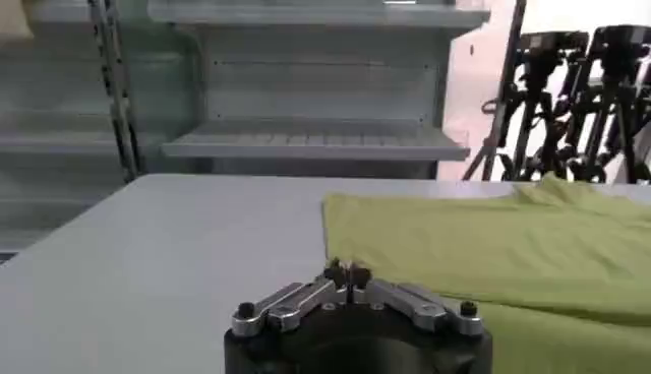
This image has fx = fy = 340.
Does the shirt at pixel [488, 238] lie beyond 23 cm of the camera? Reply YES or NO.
YES
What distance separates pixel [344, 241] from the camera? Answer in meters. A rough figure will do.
I'd say 0.37 m.
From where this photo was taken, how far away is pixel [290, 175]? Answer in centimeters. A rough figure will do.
134 cm, roughly.
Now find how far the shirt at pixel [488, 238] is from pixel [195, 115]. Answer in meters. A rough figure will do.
Around 1.15 m.
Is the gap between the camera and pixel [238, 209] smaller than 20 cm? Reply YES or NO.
NO
